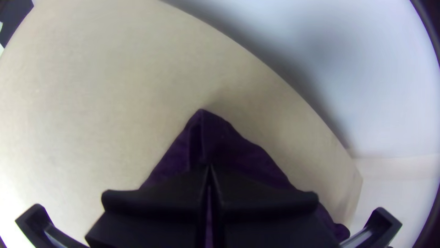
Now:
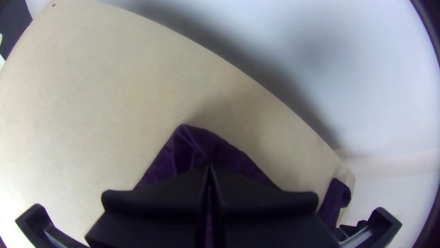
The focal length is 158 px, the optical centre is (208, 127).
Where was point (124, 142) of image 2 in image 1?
[128, 135]
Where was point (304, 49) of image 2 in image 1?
[318, 43]
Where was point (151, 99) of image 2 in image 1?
[162, 86]
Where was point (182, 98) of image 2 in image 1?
[197, 85]
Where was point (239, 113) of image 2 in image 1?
[258, 105]
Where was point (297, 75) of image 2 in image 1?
[310, 69]
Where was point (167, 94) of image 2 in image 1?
[179, 81]
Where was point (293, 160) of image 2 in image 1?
[310, 158]
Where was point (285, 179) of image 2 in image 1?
[301, 178]
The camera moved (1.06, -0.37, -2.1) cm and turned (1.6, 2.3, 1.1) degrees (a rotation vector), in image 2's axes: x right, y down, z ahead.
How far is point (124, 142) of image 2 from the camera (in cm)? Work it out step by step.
In image 1: (128, 135)
Lens distortion: too large to triangulate
Depth by eye: about 13.4 cm
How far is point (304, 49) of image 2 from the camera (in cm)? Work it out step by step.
In image 1: (318, 43)
Lens distortion: too large to triangulate
Depth by eye: about 30.8 cm
